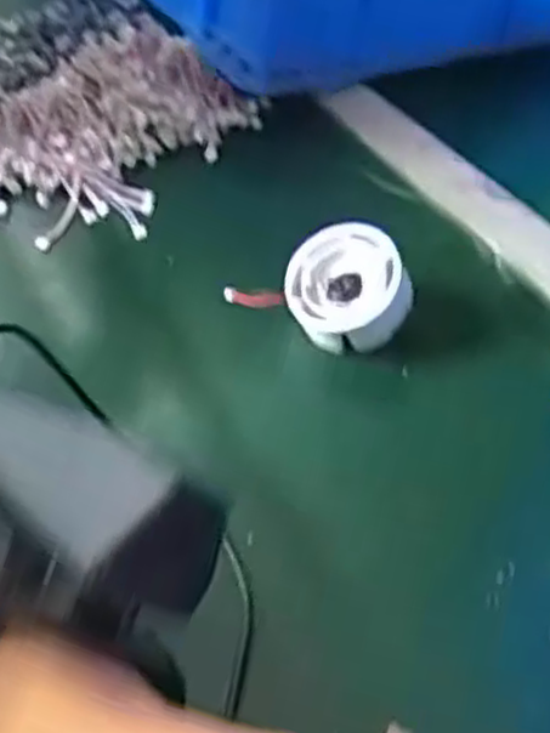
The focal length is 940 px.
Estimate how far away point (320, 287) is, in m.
0.43
